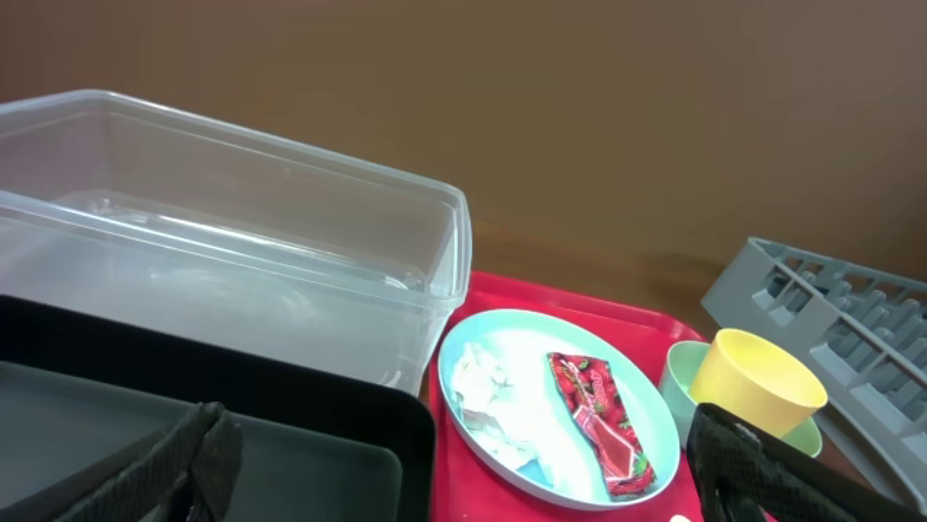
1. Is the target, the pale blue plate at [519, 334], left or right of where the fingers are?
Measured against the claw, the pale blue plate at [519, 334] lies right.
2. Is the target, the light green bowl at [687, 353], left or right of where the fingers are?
Measured against the claw, the light green bowl at [687, 353] lies right.
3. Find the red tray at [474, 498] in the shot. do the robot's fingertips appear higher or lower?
The robot's fingertips are higher in the shot.
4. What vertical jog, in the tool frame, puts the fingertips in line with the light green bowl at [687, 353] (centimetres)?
In the gripper's frame, the vertical correction needed to align with the light green bowl at [687, 353] is 17.0 centimetres down.
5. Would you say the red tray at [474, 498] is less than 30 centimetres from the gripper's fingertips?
yes
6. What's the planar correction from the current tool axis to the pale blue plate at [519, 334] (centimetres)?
The sideways and vertical offset from the gripper's axis to the pale blue plate at [519, 334] is 4.9 centimetres right and 16.9 centimetres down.
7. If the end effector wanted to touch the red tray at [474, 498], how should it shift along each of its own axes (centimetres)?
The hand-frame displacement from the fingertips to the red tray at [474, 498] is 0.7 centimetres right, 17.4 centimetres down and 11.6 centimetres forward.
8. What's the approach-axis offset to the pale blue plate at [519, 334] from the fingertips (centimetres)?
Projected onto the approach axis, the distance from the fingertips to the pale blue plate at [519, 334] comes to 27.7 centimetres.
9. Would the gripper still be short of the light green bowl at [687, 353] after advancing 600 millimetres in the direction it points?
no
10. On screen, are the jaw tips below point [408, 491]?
No.
